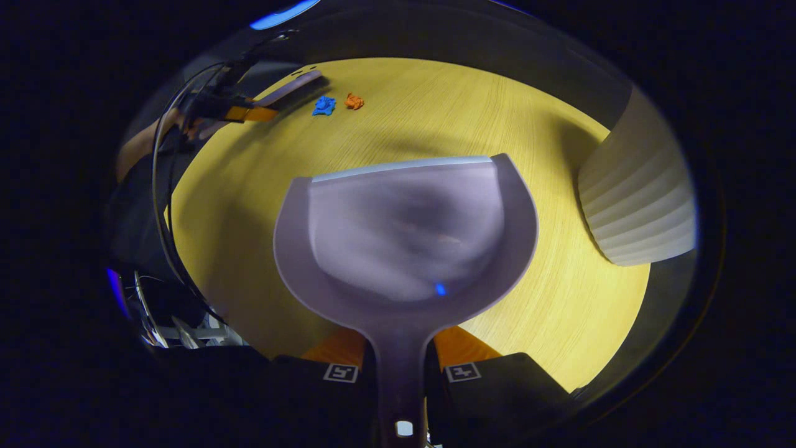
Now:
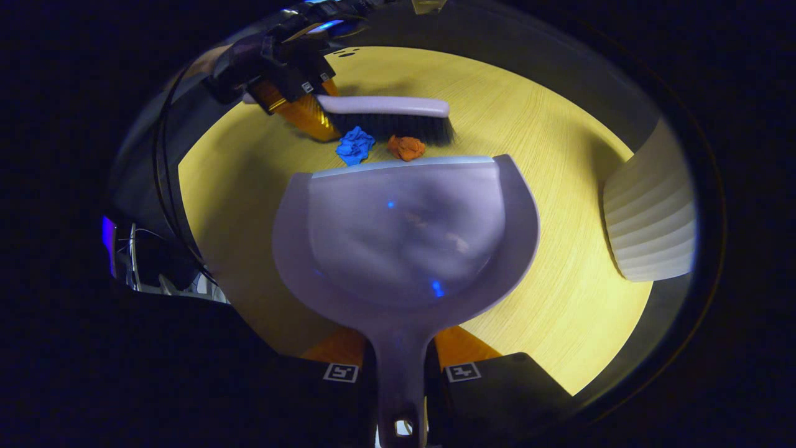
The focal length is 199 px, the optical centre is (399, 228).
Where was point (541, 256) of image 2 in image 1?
hidden
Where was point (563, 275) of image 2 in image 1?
[547, 269]
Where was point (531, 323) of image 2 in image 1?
[520, 319]
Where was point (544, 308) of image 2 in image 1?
[532, 304]
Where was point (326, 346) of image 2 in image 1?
on the gripper
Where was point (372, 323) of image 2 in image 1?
on the gripper
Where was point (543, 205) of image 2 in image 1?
hidden
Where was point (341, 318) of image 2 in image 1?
on the gripper
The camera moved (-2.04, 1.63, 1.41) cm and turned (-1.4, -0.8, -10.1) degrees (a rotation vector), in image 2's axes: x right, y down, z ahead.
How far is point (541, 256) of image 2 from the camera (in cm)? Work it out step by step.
In image 1: hidden, so can't triangulate
Depth by eye: about 14.9 cm
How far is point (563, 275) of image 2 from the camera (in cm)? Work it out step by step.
In image 1: (547, 269)
Lens distortion: too large to triangulate
Depth by eye: about 13.9 cm
